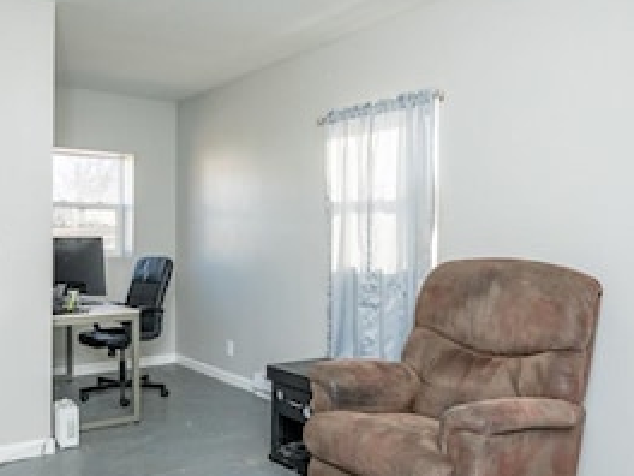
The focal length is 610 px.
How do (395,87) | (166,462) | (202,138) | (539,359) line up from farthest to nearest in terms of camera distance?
(202,138)
(395,87)
(166,462)
(539,359)

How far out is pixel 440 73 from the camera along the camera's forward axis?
3553 mm

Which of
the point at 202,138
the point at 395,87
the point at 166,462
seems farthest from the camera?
the point at 202,138

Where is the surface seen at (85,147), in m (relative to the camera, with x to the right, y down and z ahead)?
(-2.13, -0.82, 5.23)

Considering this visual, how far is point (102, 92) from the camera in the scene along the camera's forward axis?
5303 millimetres

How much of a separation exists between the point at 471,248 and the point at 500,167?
0.45m

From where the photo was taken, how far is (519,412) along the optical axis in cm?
233

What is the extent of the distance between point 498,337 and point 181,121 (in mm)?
3943

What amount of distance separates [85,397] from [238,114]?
2585 millimetres

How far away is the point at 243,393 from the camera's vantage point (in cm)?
478

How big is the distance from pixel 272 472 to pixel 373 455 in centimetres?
96

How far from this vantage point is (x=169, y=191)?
5.82 metres

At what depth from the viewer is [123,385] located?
15.2ft

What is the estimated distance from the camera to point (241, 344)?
497 centimetres

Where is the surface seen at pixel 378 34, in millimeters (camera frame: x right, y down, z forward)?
(338, -1270, 3906)

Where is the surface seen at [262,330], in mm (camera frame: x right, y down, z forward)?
(-469, 725, 4763)

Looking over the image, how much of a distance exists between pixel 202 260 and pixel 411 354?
2781mm

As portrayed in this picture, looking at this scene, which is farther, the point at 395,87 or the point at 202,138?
the point at 202,138

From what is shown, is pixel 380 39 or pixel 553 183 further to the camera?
pixel 380 39

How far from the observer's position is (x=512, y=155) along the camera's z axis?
10.6 feet

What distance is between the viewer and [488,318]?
9.56ft

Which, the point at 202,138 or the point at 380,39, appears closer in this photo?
the point at 380,39

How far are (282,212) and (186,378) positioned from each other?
5.72ft
